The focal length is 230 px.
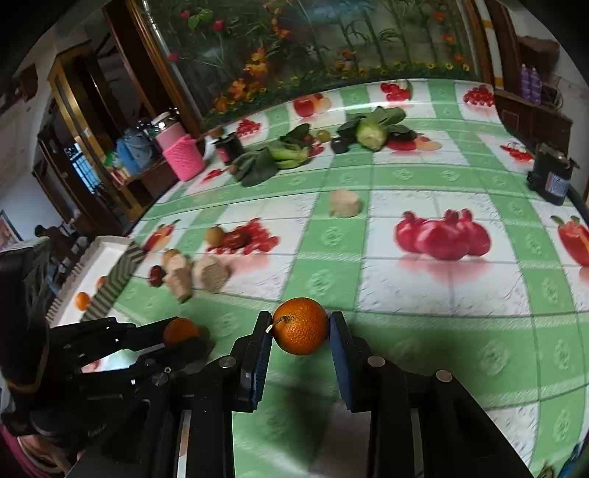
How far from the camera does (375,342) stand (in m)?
0.127

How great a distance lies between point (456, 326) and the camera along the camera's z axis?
0.112 m

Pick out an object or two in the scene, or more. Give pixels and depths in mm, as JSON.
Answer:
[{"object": "pink-sleeved jar", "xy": [182, 154], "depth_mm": 446}, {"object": "cabbage", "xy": [370, 134], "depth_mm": 272}, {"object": "white tray", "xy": [107, 250], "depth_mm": 379}]

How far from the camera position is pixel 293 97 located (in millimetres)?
1008

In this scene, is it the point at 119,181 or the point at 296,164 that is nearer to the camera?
the point at 296,164

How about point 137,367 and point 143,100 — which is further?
point 143,100

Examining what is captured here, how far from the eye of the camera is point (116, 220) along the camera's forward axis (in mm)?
3195

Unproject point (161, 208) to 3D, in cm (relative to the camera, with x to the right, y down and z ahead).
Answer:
(-30.4, -12.1, 43.8)

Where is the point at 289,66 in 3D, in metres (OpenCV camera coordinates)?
(-0.037, -1.062, 0.894)

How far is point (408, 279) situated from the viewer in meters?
0.148

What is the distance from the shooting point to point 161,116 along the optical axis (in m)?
0.377

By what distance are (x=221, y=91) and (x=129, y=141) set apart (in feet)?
2.503

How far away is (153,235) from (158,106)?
4.844ft

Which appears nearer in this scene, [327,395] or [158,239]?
[327,395]

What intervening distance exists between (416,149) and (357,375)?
0.317 metres

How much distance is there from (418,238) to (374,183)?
0.319 ft

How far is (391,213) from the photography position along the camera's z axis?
194 mm

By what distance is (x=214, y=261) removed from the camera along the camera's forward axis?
0.628ft
